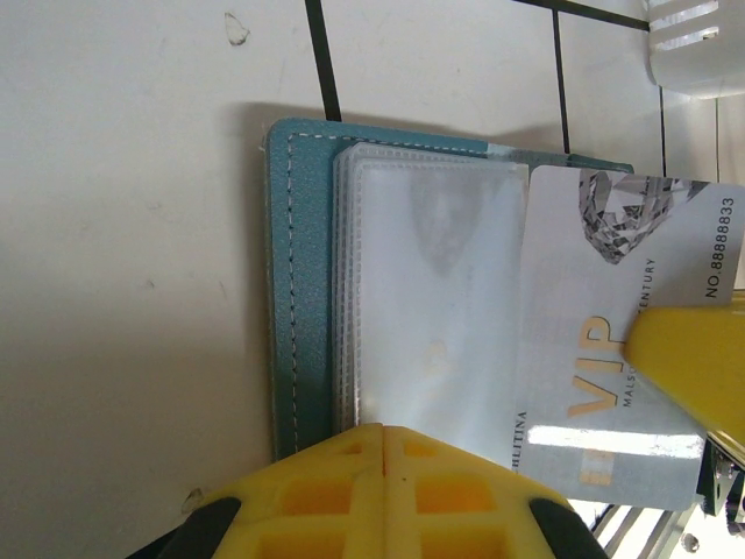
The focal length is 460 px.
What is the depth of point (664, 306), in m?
0.12
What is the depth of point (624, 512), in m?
0.21
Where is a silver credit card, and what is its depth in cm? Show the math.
Location: (617, 338)
Opposite edges: (604, 501), (640, 176)
Apparent size = √((640 - 604)² + (501 - 176)²) = 327 px
Physical size ≈ 8.7 cm
Depth = focal length × physical size / apparent size = 460 × 8.7 / 327 = 12.2 cm
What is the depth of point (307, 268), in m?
0.09
